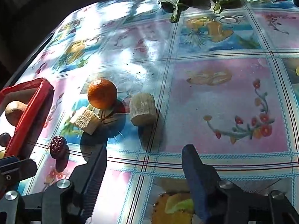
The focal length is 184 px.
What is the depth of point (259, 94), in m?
0.168
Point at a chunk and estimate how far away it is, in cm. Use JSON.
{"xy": [143, 109], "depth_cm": 17.9}
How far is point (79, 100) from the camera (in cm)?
26.5
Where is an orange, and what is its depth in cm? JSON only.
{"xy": [102, 93], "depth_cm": 21.0}
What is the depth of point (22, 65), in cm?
49.8
